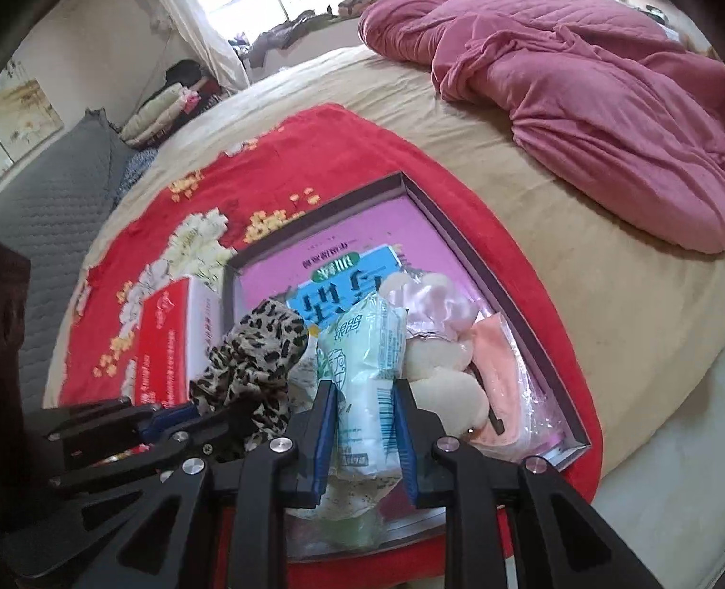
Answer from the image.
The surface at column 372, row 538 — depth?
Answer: about 4.7 in
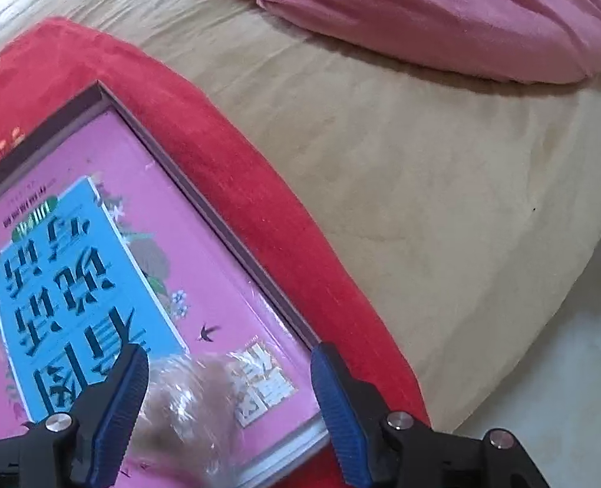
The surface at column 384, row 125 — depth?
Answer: about 9.1 in
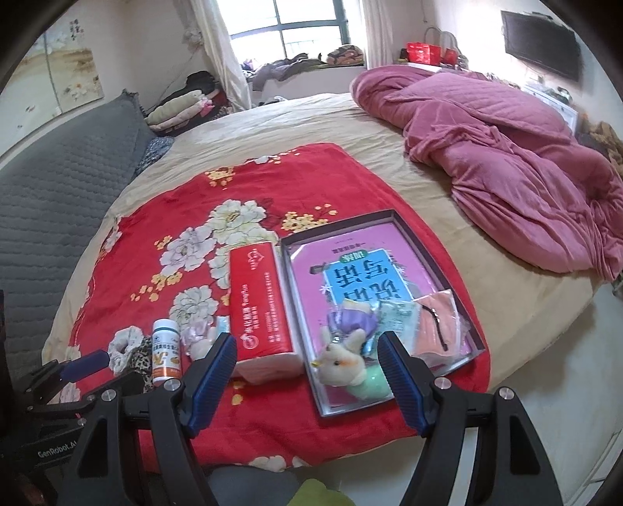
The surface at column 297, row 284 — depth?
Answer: about 15.4 in
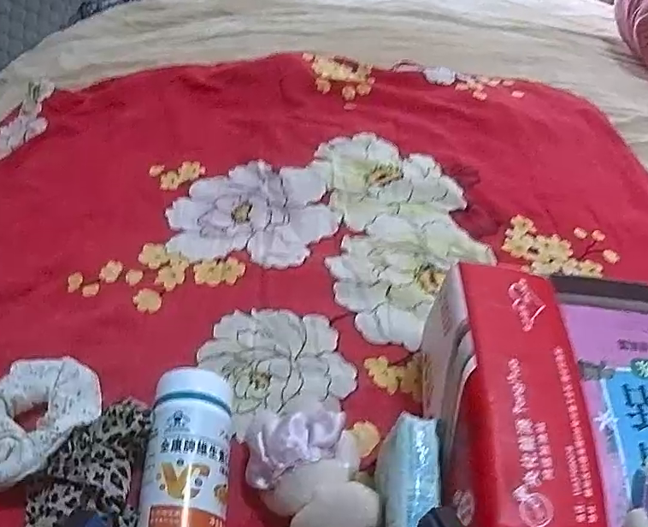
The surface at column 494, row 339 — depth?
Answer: about 10.5 in
